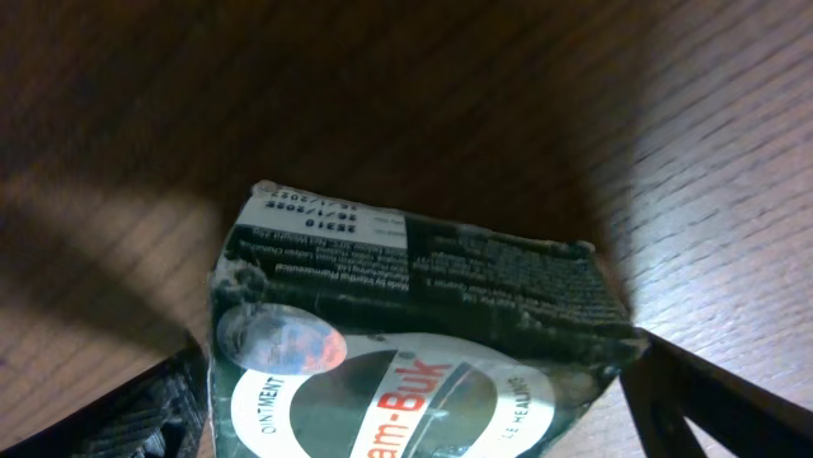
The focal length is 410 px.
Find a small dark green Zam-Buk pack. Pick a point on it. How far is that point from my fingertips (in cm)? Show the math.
Where the fingertips would meet: pixel (402, 378), depth ≈ 9.5 cm
Small dark green Zam-Buk pack: pixel (424, 337), depth ≈ 5.9 cm
Forward = object depth - fingertip depth = 5.9 - 9.5 = -3.6 cm
Right of the fingertips ≈ 0.3 cm
Down from the fingertips ≈ -1.9 cm
Total distance = √(forward² + right² + down²) = √((-3.6)² + 0.3² + (-1.9)²) = 4.1 cm
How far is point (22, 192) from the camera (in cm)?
6.9
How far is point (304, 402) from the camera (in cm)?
6.6
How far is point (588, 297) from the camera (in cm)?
7.1
